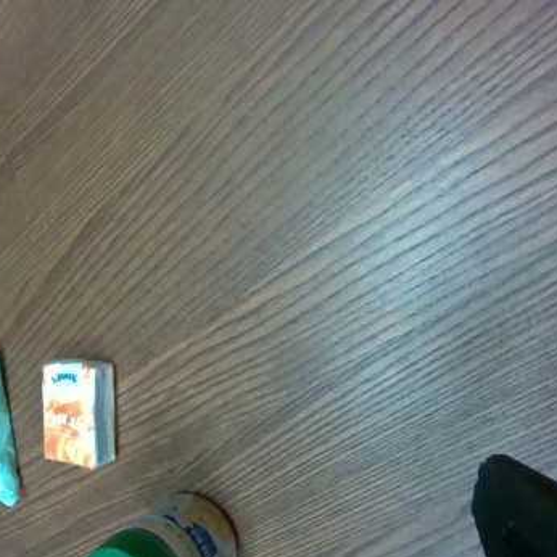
<question>To push the jar toward the orange packet at (79, 437), should I put my hand on the right or left side of the jar, as seen from the camera?
[A] left
[B] right</question>
<answer>[B] right</answer>
<question>If someone pokes the right side of the orange packet at (79, 437) from the camera's perspective, does it slide farther or closer with respect to the jar?
[A] closer
[B] farther</question>
<answer>[B] farther</answer>
<question>If the items were numbered upward starting from the bottom of the picture, which of the jar or the orange packet at (79, 437) gets the larger number?
[A] the orange packet
[B] the jar</question>
<answer>[A] the orange packet</answer>
